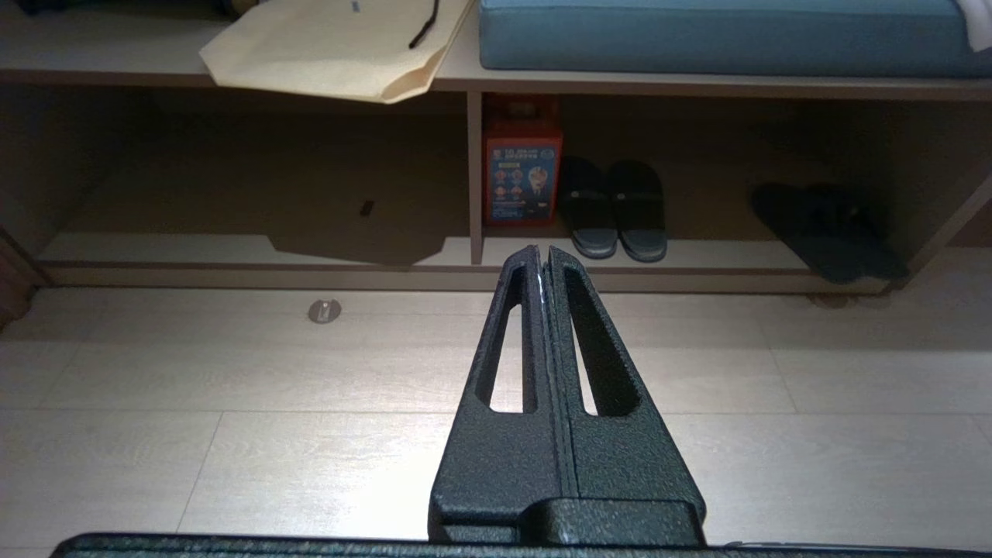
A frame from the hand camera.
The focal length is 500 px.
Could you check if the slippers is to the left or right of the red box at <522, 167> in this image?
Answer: right
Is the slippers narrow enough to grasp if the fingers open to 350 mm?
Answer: Yep.
